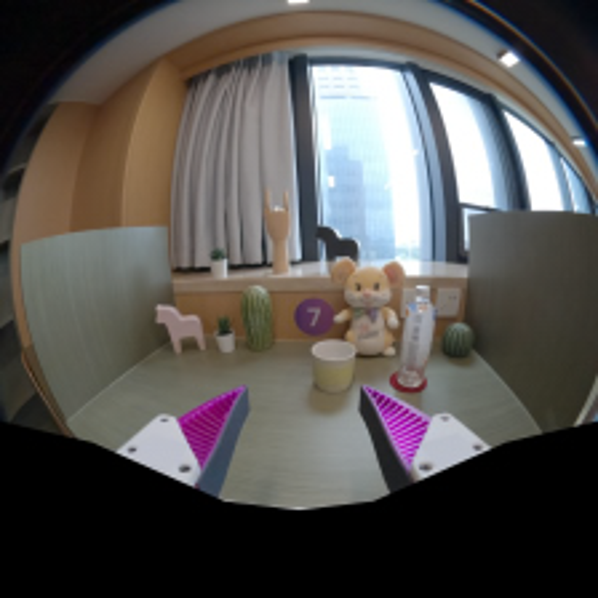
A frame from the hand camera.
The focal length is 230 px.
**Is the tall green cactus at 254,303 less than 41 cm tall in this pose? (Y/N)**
Y.

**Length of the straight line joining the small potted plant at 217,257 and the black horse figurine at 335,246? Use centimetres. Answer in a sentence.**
That's roughly 37.2 cm.

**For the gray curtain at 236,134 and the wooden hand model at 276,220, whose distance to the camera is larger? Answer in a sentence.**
It would be the gray curtain.

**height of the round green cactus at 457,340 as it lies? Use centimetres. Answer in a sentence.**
It's 8.6 cm tall.

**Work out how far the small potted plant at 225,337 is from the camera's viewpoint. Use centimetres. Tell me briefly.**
Somewhere near 63.8 cm.

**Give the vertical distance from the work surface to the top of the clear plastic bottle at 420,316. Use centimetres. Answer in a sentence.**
It reaches 20.8 cm.

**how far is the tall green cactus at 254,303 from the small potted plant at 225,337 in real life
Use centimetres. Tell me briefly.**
~13.6 cm

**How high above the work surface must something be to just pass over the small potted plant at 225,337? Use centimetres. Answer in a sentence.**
It reaches 9.2 cm.

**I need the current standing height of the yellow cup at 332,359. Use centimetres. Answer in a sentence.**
I'd say 8.6 cm.

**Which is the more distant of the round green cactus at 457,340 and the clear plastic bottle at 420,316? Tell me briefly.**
Looks like the round green cactus.

